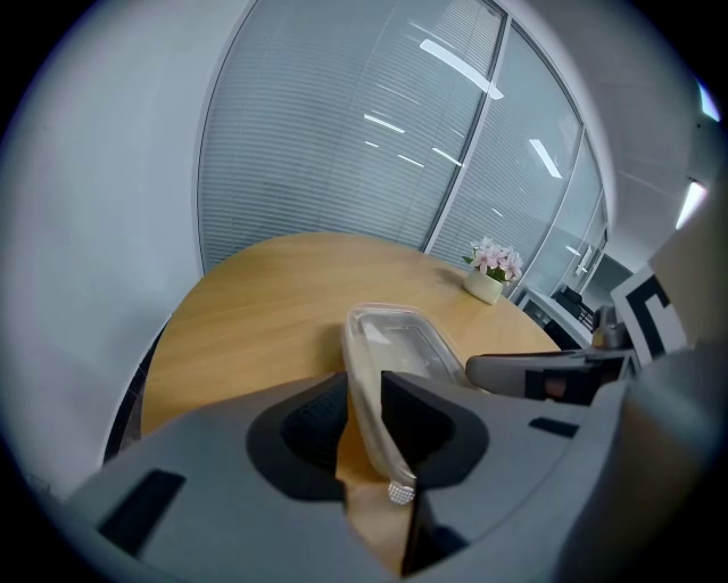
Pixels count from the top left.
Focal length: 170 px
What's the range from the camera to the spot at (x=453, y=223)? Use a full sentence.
The distance from the camera to the spot at (x=453, y=223) is 80.4cm.
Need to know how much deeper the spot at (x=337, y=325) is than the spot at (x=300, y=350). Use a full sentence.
Relative to the spot at (x=300, y=350), the spot at (x=337, y=325) is further back by 4.8cm.
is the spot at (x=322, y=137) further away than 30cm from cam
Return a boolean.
true
